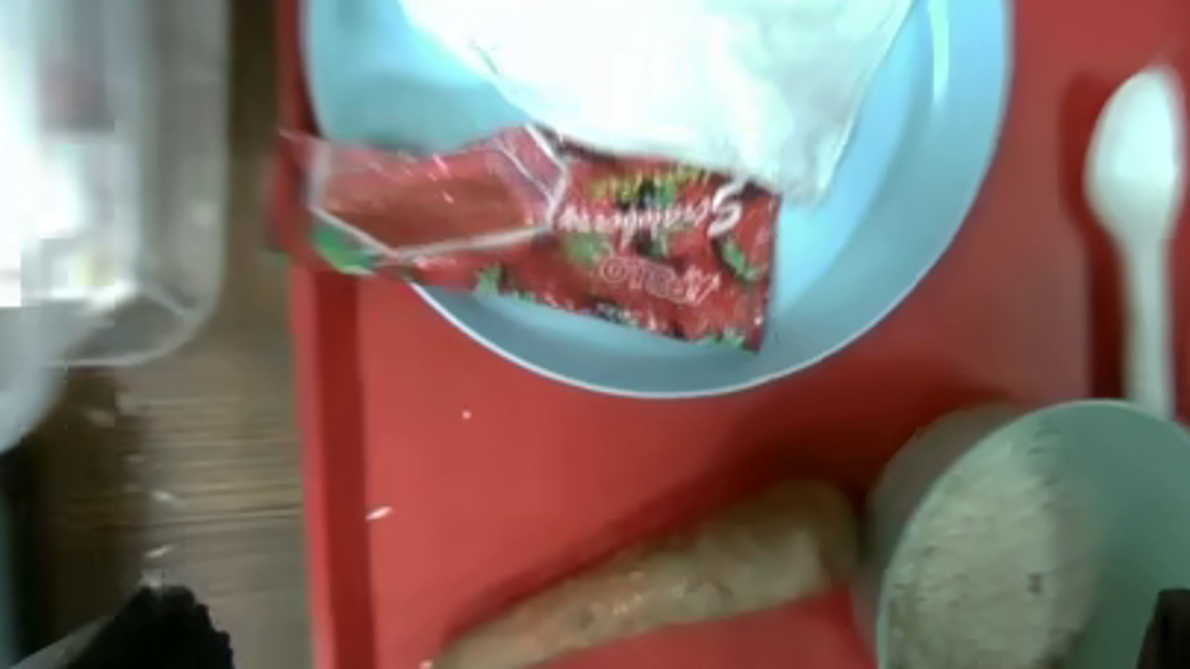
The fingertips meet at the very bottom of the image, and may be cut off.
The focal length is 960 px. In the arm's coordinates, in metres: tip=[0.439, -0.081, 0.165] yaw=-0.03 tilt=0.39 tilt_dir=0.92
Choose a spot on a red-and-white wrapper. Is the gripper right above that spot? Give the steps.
Red-and-white wrapper: pixel (564, 234)
Spot straight below the gripper: (534, 343)
Offset right in the picture ≈ 0.008 m
Offset up in the picture ≈ 0.028 m
Picture right, in the arm's axes = (cos(yaw), sin(yaw)) = (cos(-0.03), sin(-0.03)) = (1.000, -0.030)
Picture up, in the arm's axes = (-sin(yaw), cos(yaw)) = (0.030, 1.000)
Move = offset right × picture right + offset up × picture up = 0.008 × (1.000, -0.030) + 0.028 × (0.030, 1.000) = (0.009, 0.028) m
New position = tip + move = (0.439, -0.081) + (0.009, 0.028) = (0.448, -0.053) m
Length of the move = √(0.009² + 0.028²) = 0.029 m
Lined up (within 0.02 m)? 0.029 ≥ 0.02, so no
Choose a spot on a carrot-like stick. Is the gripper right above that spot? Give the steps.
Carrot-like stick: pixel (652, 593)
Spot straight below the gripper: (534, 343)
Offset right in the picture ≈ 0.030 m
Offset up in the picture ≈ -0.069 m
Picture right, in the arm's axes = (cos(yaw), sin(yaw)) = (cos(-0.03), sin(-0.03)) = (1.000, -0.030)
Picture up, in the arm's axes = (-sin(yaw), cos(yaw)) = (0.030, 1.000)
Move = offset right × picture right + offset up × picture up = 0.030 × (1.000, -0.030) + (-0.069) × (0.030, 1.000) = (0.028, -0.070) m
New position = tip + move = (0.439, -0.081) + (0.028, -0.070) = (0.467, -0.151) m
Length of the move = √(0.028² + (-0.070)²) = 0.075 m
Lined up (within 0.02 m)? 0.075 ≥ 0.02, so no
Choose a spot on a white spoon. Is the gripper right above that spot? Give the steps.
White spoon: pixel (1138, 210)
Spot straight below the gripper: (534, 343)
Offset right in the picture ≈ 0.189 m
Offset up in the picture ≈ 0.034 m
Picture right, in the arm's axes = (cos(yaw), sin(yaw)) = (cos(-0.03), sin(-0.03)) = (1.000, -0.030)
Picture up, in the arm's axes = (-sin(yaw), cos(yaw)) = (0.030, 1.000)
Move = offset right × picture right + offset up × picture up = 0.189 × (1.000, -0.030) + 0.034 × (0.030, 1.000) = (0.190, 0.028) m
New position = tip + move = (0.439, -0.081) + (0.190, 0.028) = (0.629, -0.053) m
Length of the move = √(0.190² + 0.028²) = 0.192 m
Lined up (within 0.02 m)? 0.192 ≥ 0.02, so no
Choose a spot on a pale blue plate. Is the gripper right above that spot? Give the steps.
Pale blue plate: pixel (917, 151)
Spot straight below the gripper: (534, 343)
Offset right in the picture ≈ 0.112 m
Offset up in the picture ≈ 0.051 m
Picture right, in the arm's axes = (cos(yaw), sin(yaw)) = (cos(-0.03), sin(-0.03)) = (1.000, -0.030)
Picture up, in the arm's axes = (-sin(yaw), cos(yaw)) = (0.030, 1.000)
Move = offset right × picture right + offset up × picture up = 0.112 × (1.000, -0.030) + 0.051 × (0.030, 1.000) = (0.114, 0.048) m
New position = tip + move = (0.439, -0.081) + (0.114, 0.048) = (0.553, -0.033) m
Length of the move = √(0.114² + 0.048²) = 0.124 m
Lined up (within 0.02 m)? 0.124 ≥ 0.02, so no
